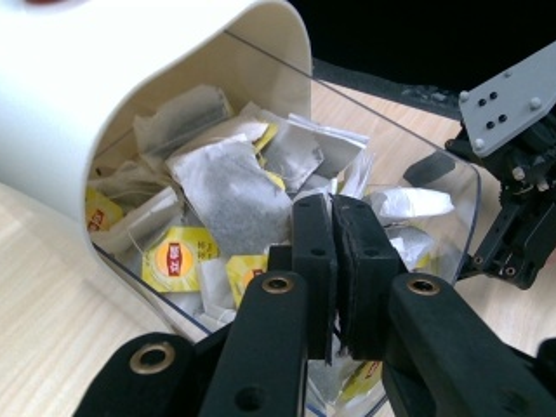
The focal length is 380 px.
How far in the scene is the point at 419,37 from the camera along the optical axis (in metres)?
1.181

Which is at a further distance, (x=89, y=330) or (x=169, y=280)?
(x=89, y=330)

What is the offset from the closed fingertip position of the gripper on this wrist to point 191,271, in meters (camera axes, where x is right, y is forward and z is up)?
(-0.053, 0.057, -0.021)

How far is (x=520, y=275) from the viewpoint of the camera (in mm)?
223

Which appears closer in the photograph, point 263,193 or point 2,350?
point 263,193

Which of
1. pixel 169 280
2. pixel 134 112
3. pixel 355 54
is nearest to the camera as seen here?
pixel 169 280

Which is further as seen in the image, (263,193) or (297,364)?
(263,193)

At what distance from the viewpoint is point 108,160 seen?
0.685 feet

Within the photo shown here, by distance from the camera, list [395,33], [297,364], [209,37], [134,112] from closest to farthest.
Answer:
[297,364] < [209,37] < [134,112] < [395,33]

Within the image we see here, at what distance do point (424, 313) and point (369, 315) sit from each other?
2.1cm

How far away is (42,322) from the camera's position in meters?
0.298

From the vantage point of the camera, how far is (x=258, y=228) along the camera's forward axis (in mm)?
164

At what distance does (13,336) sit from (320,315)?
0.304 meters

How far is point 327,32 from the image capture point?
132.9 cm

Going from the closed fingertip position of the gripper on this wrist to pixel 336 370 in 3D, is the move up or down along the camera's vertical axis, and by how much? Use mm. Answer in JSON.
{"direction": "down", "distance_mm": 52}

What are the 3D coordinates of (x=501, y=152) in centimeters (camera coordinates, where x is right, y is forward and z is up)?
(13.3, 21.7, 3.4)

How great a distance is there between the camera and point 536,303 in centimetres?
26.9

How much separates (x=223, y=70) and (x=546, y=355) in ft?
0.664

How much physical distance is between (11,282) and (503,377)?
1.224 ft

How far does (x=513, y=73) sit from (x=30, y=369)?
377mm

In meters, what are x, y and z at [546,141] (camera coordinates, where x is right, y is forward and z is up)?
(0.153, 0.206, 0.038)

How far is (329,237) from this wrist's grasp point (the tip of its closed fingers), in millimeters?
20

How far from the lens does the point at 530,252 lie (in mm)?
223

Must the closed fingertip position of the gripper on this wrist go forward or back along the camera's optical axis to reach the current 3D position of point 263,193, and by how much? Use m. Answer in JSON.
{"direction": "forward", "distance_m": 0.055}

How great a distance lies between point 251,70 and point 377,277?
0.518 feet

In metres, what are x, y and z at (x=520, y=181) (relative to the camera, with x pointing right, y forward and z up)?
(0.156, 0.233, 0.017)

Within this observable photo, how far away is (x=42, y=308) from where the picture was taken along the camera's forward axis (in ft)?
1.002
